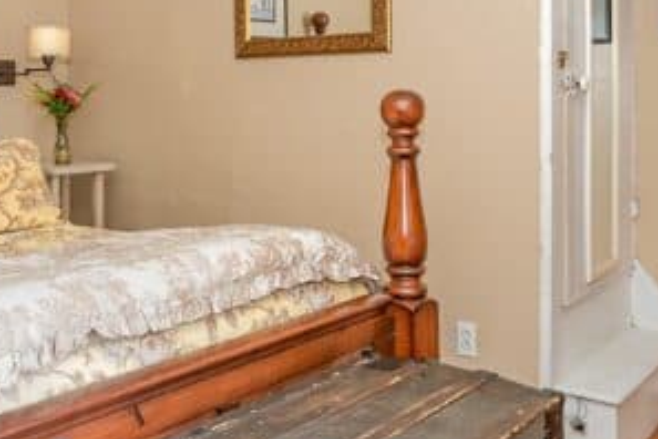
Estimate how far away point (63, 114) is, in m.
4.184
